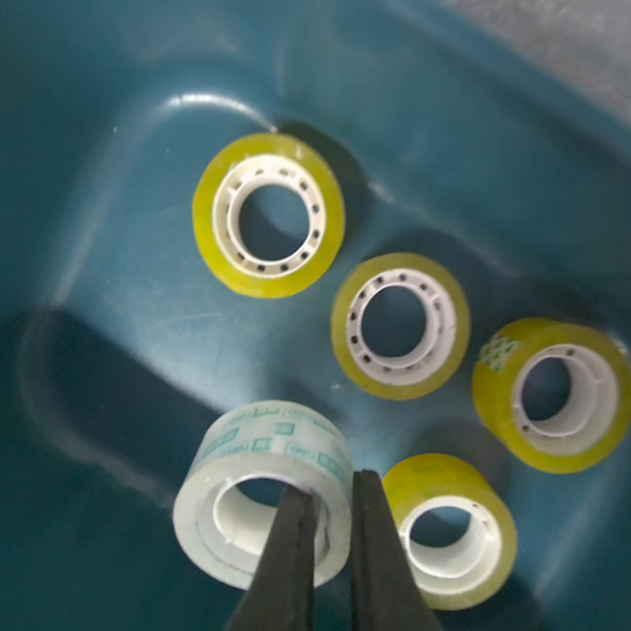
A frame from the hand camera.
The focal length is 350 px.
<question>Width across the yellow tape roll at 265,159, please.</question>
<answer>5 cm</answer>
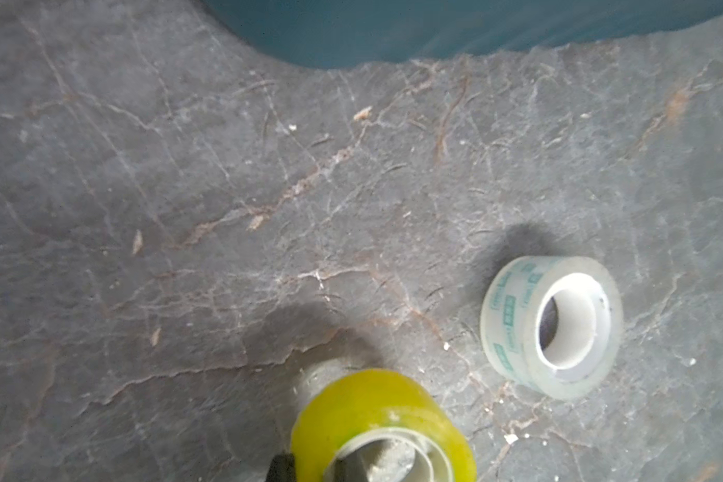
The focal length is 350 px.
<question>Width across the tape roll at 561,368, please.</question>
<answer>5 cm</answer>
